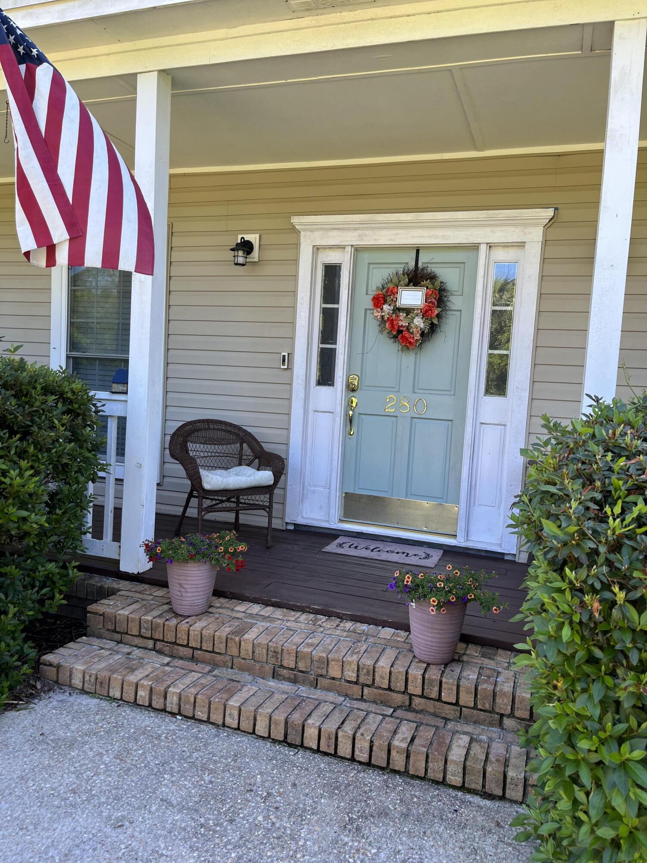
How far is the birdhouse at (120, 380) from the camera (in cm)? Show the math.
Edges: (120, 367), (119, 393)
Physical size ≈ 15.0 cm
Size in the image = √((120 − 119)² + (393 − 367)²) = 26 px
Focal length ≈ 650 px
Depth = focal length × physical size ÷ size in the image = 650 × 15.0 ÷ 26 = 375.0 cm
